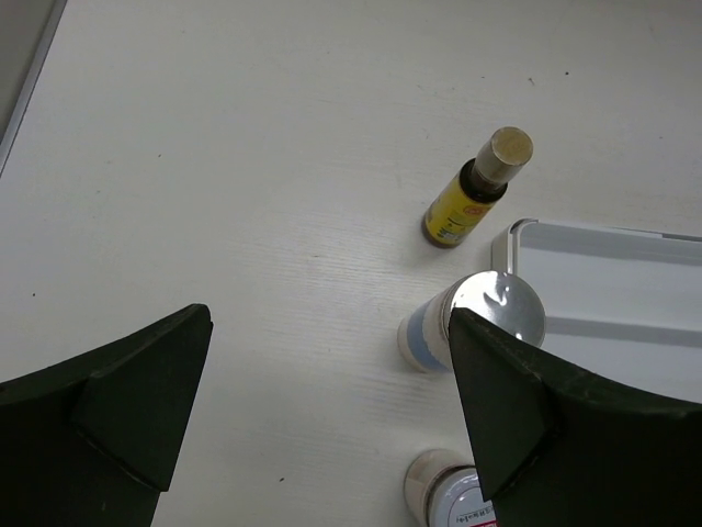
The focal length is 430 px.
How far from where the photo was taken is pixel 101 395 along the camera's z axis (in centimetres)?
8.5

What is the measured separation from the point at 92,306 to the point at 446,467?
1.045 feet

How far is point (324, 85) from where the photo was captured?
44.5cm

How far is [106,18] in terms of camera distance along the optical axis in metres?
0.451

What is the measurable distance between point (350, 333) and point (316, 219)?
0.111 meters

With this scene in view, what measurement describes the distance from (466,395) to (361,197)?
0.308 metres

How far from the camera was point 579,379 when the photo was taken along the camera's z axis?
0.274 ft

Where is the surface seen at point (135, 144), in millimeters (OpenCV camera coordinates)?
(-201, -119, 415)

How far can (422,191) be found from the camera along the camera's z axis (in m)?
0.421

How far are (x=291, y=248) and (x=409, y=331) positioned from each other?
0.135 m

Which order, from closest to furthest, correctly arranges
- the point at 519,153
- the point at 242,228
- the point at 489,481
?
the point at 489,481 → the point at 519,153 → the point at 242,228

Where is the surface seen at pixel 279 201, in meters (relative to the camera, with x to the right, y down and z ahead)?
(-0.060, -0.063, 0.409)

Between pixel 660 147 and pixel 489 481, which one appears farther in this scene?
pixel 660 147

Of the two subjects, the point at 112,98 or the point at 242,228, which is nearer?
the point at 242,228

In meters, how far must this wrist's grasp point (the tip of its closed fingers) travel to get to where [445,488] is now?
0.186

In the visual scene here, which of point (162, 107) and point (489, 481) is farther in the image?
point (162, 107)

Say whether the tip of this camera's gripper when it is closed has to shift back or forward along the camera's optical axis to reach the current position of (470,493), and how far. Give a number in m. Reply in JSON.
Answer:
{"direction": "forward", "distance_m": 0.117}

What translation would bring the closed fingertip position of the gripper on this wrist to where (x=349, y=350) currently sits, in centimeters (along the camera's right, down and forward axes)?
(1.1, 5.6, 22.8)

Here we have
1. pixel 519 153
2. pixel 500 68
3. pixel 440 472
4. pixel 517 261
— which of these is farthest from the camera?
pixel 500 68

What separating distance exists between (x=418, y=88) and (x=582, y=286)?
25.7cm

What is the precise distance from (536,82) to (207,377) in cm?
44.9

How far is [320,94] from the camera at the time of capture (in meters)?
0.442

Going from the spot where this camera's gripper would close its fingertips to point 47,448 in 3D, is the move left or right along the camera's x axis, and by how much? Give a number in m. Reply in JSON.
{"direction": "left", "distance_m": 0.043}

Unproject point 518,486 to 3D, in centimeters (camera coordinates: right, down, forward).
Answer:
(3.7, 4.6, 9.0)

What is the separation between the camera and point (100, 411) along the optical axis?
0.085 metres

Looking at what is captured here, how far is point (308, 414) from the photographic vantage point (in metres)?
0.362

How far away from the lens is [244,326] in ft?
1.237
